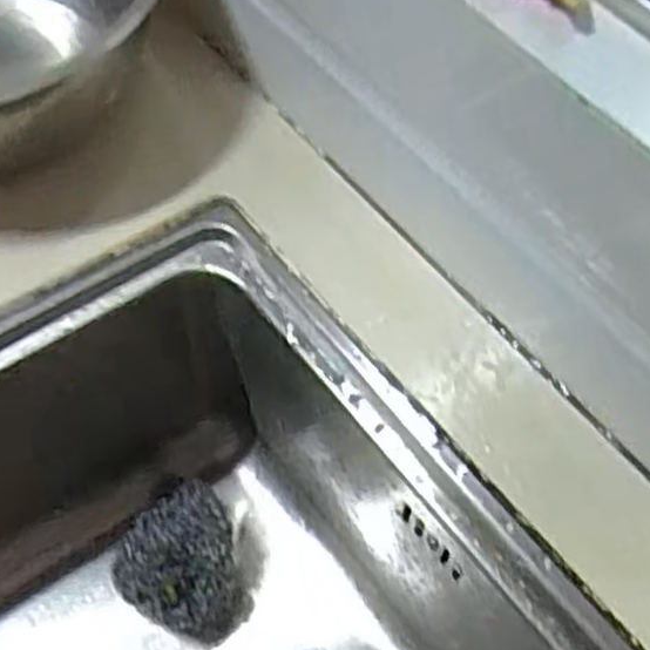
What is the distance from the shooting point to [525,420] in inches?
19.52

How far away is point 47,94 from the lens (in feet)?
1.780

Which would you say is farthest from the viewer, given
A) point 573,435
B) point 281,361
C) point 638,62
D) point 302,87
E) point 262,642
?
point 262,642

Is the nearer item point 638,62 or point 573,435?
point 638,62

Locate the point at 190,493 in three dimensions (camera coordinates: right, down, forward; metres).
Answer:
(-0.094, 0.118, 0.634)

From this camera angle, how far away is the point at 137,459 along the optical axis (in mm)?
649

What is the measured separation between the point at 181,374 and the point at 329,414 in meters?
0.112

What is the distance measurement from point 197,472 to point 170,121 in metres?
0.247

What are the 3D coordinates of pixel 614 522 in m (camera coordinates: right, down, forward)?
(0.150, 0.103, 0.472)

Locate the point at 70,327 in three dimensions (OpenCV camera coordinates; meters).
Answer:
(-0.148, 0.002, 0.532)

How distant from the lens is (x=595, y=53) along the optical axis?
0.397 m

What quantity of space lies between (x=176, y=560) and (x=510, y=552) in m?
0.249

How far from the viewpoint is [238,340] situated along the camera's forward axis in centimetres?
64.8

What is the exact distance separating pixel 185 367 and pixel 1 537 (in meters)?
0.172

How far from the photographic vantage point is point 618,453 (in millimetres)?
477

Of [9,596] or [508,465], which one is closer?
[508,465]

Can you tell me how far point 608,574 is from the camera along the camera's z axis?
46.8 centimetres

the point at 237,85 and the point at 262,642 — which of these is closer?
the point at 237,85

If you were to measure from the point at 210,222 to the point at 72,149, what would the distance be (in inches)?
4.26

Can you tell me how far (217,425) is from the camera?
663 millimetres

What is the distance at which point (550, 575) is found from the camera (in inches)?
17.33

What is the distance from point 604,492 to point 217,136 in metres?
0.337

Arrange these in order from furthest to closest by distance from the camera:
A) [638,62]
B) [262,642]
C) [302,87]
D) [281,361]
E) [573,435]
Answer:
1. [262,642]
2. [281,361]
3. [302,87]
4. [573,435]
5. [638,62]
